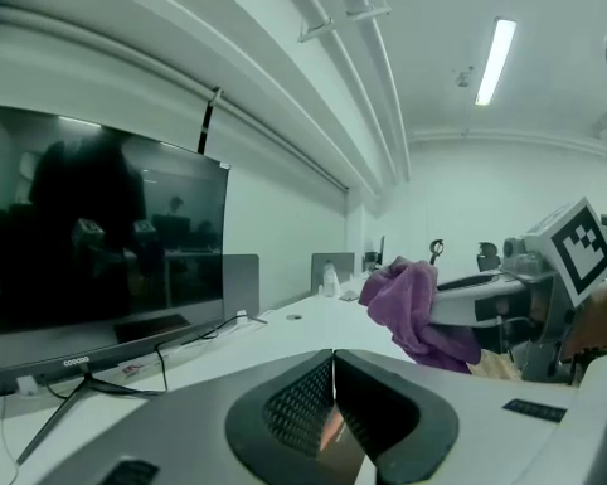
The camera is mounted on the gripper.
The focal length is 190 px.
the point at (370, 237) depth estimate	263cm
est. distance the point at (384, 155) to the point at (312, 233)	112cm
the point at (237, 179) camera range	96cm
farther target (the point at (170, 231), the point at (384, 155))	the point at (384, 155)
